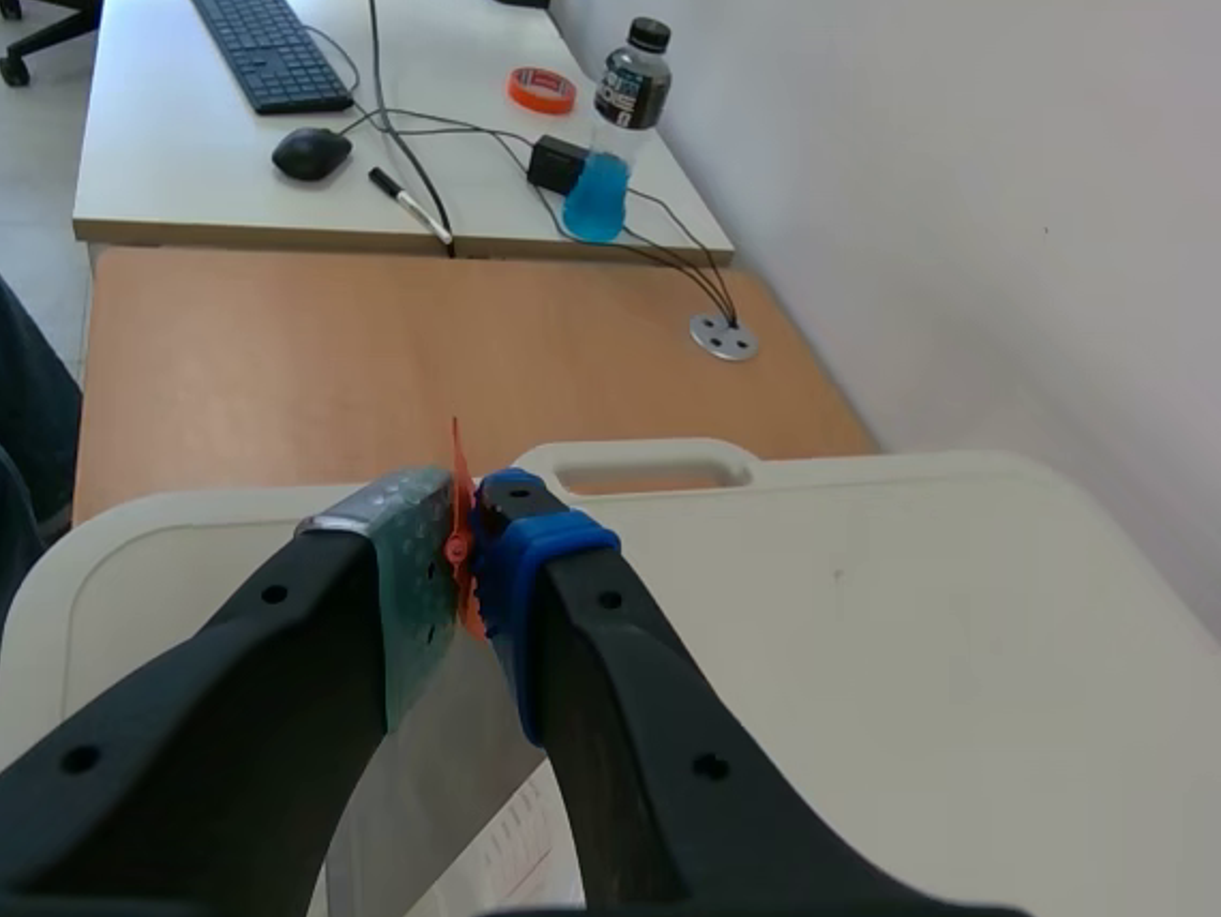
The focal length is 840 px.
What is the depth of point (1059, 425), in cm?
64.3
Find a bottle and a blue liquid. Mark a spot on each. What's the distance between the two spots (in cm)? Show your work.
Bottle: at (637, 78), depth ≈ 78.7 cm
Blue liquid: at (594, 206), depth ≈ 90.2 cm
Difference in the image plane ≈ 9.2 cm
Depth difference = 90.2 - 78.7 = 11.5 cm
Distance = √(difference in the image plane² + depth difference²) = √(9.2² + 11.5²) = 14.7 cm
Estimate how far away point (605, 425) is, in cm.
73.9
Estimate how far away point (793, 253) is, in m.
0.922
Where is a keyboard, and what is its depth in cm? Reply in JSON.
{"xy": [285, 78], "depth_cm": 96.4}
